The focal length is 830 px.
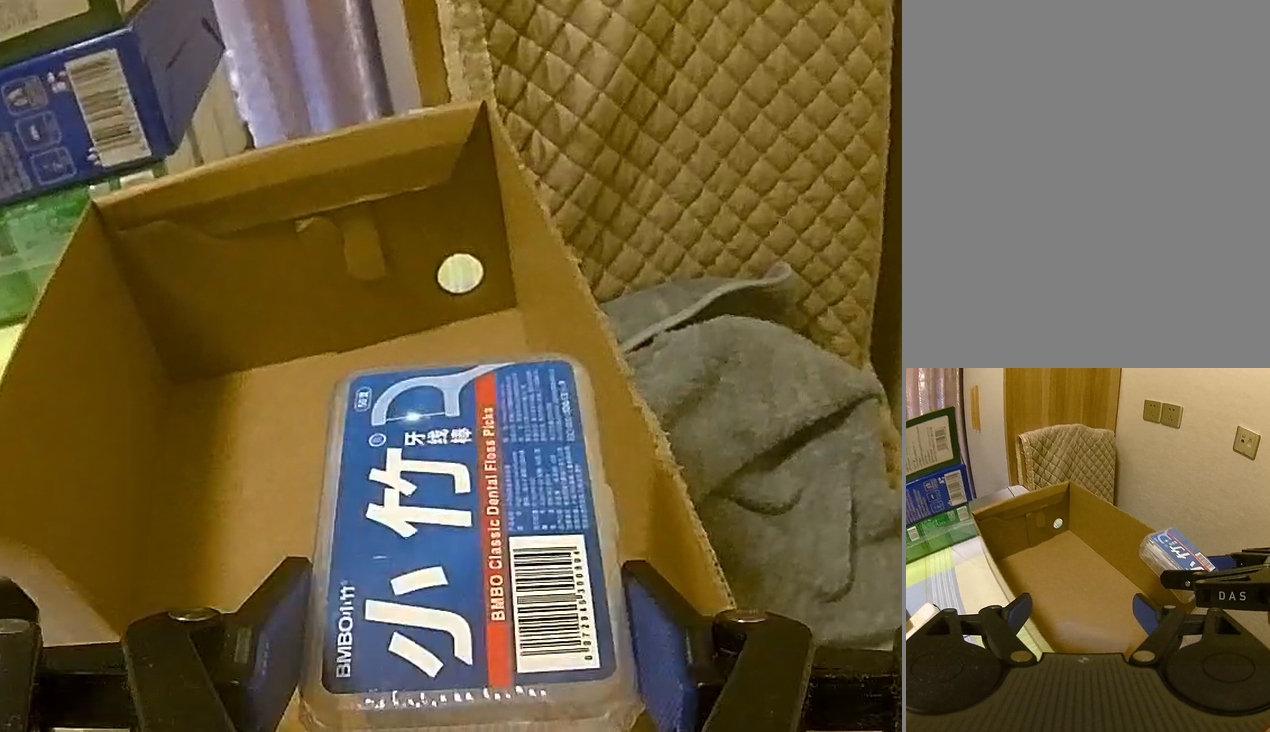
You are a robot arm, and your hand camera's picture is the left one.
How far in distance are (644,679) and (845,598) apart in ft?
1.95

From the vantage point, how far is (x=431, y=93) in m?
0.73

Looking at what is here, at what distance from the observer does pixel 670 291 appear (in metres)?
0.74

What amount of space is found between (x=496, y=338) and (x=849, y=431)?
0.38 meters

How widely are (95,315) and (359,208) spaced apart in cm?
14.3

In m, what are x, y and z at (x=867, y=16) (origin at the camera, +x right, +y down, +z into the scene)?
(0.370, -0.314, 0.643)

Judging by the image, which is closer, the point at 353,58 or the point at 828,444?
the point at 828,444

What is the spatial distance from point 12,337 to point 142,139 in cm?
18.6

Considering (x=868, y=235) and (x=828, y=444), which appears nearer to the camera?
(x=828, y=444)

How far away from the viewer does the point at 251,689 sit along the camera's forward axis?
96mm

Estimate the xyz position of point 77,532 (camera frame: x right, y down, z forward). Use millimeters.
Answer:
(-152, 67, 314)

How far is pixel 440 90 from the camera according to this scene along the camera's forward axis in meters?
0.72

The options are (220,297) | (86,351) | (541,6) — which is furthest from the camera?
(541,6)

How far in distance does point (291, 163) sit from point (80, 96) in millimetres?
180

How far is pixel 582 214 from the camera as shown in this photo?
0.72m

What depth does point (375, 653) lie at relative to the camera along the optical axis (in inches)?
4.65

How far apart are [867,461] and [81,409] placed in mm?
600

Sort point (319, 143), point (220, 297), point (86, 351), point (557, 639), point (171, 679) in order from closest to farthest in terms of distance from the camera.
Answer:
point (171, 679), point (557, 639), point (86, 351), point (319, 143), point (220, 297)

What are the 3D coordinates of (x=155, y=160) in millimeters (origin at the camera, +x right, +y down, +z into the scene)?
(-189, -131, 504)

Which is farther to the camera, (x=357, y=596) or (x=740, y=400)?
(x=740, y=400)

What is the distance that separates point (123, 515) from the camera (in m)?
0.36

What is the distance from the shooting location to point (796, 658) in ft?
0.27

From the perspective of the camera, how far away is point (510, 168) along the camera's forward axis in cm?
37.8
